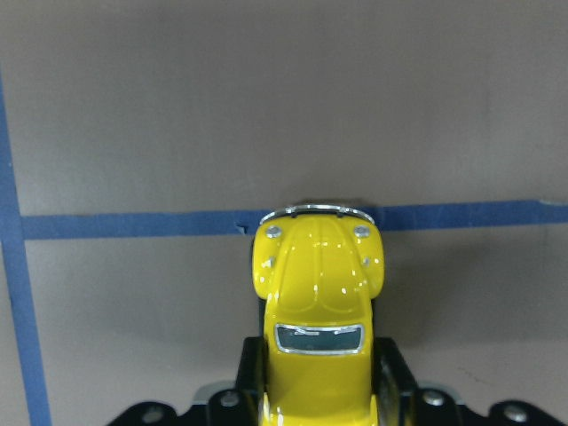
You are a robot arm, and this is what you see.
Are my finger tips less than 5.5 centimeters off from the car seen at (318, 284)? Return a boolean.
=> true
